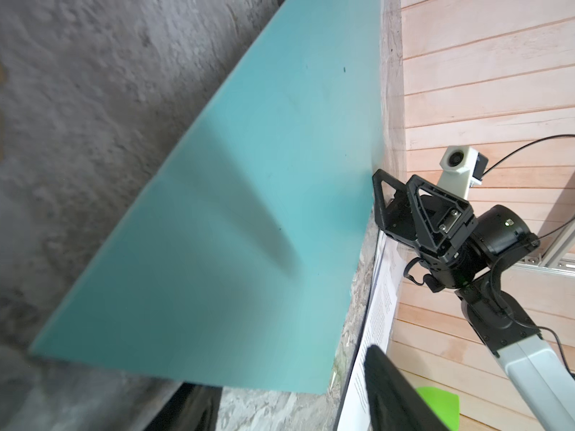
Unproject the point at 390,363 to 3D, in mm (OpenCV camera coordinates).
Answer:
(35, 47, 79)

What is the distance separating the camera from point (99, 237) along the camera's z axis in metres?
0.069

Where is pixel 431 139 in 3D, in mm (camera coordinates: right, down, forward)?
(343, -167, 568)

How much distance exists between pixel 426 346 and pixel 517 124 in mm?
610

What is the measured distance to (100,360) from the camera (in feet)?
0.227

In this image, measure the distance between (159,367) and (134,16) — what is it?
0.340 feet

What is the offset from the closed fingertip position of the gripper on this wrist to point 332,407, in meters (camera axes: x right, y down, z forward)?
(0.048, 0.146, 0.168)

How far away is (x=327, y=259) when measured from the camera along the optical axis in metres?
0.193

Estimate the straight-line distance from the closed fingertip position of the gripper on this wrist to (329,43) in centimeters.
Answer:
16.6

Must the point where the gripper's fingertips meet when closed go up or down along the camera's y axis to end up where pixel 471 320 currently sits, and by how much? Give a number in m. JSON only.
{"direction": "down", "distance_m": 0.073}

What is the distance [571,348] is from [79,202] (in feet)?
3.334

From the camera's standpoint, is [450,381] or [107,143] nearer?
[107,143]

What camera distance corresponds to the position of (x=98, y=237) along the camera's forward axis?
0.068 m

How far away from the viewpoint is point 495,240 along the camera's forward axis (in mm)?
310

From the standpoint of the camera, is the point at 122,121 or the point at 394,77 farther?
the point at 394,77

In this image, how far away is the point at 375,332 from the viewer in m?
0.424

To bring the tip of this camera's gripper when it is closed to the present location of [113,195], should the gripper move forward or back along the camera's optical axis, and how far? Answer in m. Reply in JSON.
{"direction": "back", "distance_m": 0.022}

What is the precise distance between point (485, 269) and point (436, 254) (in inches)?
4.96

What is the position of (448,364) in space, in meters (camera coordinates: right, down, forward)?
(0.476, 0.411, 0.688)

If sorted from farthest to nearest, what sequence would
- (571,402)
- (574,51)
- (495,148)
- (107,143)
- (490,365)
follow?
(490,365)
(495,148)
(574,51)
(571,402)
(107,143)

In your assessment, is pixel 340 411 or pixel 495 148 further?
pixel 495 148

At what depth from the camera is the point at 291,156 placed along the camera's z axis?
125 mm

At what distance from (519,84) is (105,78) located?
0.617m

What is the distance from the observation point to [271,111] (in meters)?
0.108

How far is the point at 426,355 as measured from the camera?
720mm

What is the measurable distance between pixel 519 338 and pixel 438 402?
1.359ft

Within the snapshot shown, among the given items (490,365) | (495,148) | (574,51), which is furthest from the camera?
(490,365)
